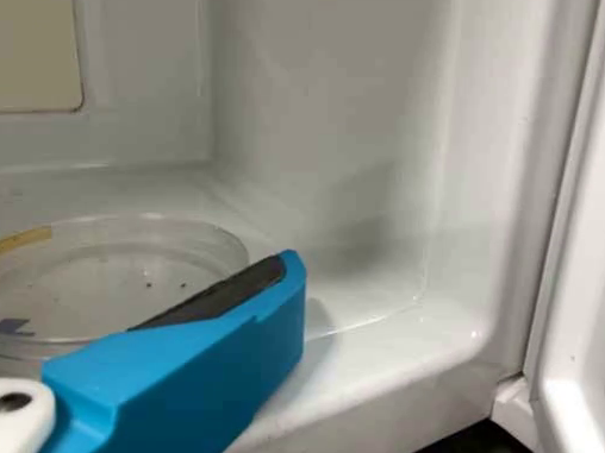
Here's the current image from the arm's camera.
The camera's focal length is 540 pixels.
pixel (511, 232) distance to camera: 5in
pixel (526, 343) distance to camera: 6in
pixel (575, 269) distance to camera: 5in
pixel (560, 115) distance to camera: 5in
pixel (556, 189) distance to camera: 5in
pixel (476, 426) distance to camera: 6in
